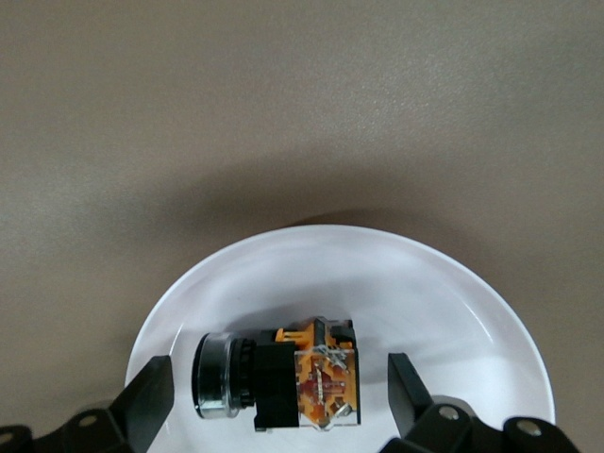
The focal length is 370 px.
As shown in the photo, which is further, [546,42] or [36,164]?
[36,164]

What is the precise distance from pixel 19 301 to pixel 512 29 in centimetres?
25.3

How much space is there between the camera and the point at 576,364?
0.539 feet

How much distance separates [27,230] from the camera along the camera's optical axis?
172 millimetres

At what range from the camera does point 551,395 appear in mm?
153

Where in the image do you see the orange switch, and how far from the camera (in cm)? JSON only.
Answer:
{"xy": [278, 377], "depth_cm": 14.7}

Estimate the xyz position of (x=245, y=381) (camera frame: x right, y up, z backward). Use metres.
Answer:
(-0.024, -0.063, -0.148)

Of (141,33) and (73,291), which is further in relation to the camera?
(73,291)

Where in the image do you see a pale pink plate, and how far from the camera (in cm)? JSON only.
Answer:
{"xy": [377, 275], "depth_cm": 15.7}

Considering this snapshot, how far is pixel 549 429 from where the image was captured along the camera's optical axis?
0.306 ft

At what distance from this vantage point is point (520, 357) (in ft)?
0.510

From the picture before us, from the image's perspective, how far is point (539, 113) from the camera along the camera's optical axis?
0.475 ft

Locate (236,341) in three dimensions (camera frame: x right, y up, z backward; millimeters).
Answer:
(-29, -49, -158)

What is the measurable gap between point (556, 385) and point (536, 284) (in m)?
0.051

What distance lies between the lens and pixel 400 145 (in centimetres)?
15.1

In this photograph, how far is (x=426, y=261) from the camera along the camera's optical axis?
0.500 feet

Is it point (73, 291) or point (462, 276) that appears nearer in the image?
point (462, 276)

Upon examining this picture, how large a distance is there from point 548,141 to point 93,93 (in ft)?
0.629

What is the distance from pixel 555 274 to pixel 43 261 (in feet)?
0.772
